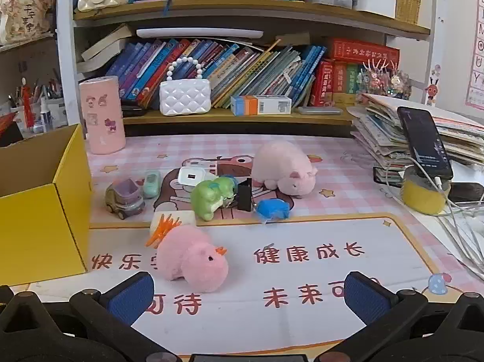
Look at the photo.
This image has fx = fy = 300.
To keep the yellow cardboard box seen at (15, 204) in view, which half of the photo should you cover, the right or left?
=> right
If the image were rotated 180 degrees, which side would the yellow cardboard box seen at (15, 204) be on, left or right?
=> right
